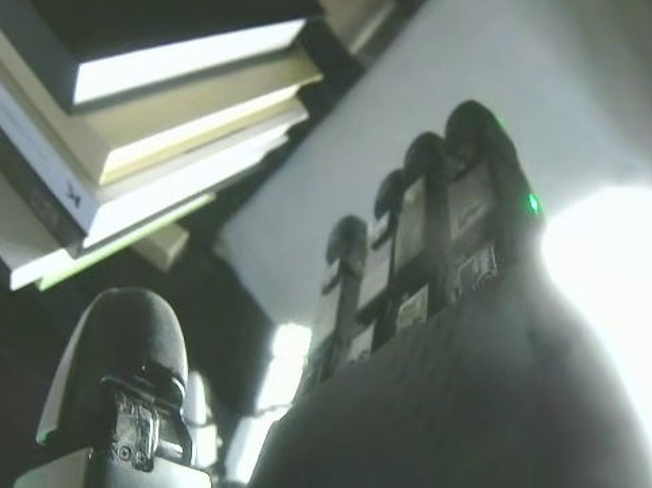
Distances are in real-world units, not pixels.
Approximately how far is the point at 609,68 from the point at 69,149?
338 millimetres

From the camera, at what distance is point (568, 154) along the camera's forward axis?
336 mm

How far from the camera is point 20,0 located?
18.4 cm

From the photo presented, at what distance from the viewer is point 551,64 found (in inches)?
12.48

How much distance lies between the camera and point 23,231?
27.3 cm

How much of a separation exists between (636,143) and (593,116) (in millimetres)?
37

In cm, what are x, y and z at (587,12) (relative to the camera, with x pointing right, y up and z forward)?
(17.6, 15.6, 29.8)

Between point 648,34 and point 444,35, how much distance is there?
0.14m

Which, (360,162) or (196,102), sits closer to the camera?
(196,102)

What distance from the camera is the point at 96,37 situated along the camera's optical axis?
190mm

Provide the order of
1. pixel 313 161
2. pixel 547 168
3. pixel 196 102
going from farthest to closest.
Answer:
pixel 313 161 > pixel 547 168 > pixel 196 102

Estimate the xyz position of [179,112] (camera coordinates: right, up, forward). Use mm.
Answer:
(-74, 67, 241)

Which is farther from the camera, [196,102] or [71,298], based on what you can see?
[71,298]

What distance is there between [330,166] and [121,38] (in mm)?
289

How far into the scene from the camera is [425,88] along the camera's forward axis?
14.77 inches

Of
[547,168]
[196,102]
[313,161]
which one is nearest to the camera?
[196,102]

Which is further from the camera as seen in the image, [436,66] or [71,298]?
[71,298]

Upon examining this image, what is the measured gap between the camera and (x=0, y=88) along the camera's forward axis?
23.3cm

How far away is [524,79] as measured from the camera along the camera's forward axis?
1.082 ft

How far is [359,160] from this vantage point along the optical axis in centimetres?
44.6

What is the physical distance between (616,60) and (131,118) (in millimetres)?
309

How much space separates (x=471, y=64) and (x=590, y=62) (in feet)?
0.27

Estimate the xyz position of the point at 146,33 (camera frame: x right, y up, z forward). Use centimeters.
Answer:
(-7.6, 9.0, 20.5)
